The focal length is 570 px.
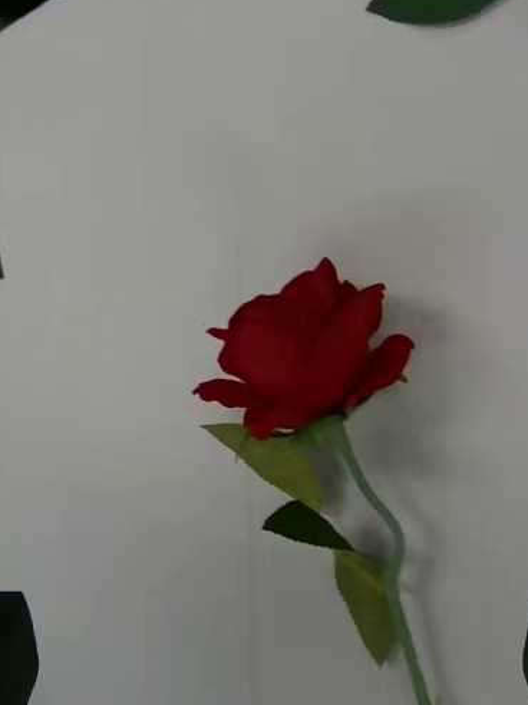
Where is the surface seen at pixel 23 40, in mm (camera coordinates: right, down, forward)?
(-189, -245, 430)

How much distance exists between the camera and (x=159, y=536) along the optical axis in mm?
377

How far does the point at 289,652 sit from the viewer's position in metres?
0.319

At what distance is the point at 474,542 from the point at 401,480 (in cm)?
4.1

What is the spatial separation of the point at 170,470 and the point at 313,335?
0.183 m

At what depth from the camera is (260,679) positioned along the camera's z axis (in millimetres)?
333

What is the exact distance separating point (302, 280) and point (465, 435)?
0.327 feet

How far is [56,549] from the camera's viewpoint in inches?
17.82

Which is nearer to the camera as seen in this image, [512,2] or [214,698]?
[512,2]

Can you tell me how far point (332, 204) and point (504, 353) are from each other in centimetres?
10.9

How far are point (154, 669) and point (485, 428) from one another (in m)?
0.291

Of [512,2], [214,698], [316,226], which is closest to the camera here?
[512,2]

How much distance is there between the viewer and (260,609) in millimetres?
329

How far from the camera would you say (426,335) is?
0.255 metres

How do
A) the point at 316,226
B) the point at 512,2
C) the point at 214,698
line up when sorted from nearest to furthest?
the point at 512,2
the point at 316,226
the point at 214,698

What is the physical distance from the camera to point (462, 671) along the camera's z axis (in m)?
0.259

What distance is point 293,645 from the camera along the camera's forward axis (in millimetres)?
316

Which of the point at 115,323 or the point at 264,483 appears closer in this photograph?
the point at 264,483

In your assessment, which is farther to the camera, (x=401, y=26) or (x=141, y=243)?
(x=141, y=243)

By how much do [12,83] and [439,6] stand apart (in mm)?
356

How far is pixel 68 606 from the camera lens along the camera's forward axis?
450mm

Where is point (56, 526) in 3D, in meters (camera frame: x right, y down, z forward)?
(-0.163, 0.137, 0.450)

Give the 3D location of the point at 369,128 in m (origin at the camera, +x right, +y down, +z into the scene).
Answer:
(0.050, -0.107, 0.263)
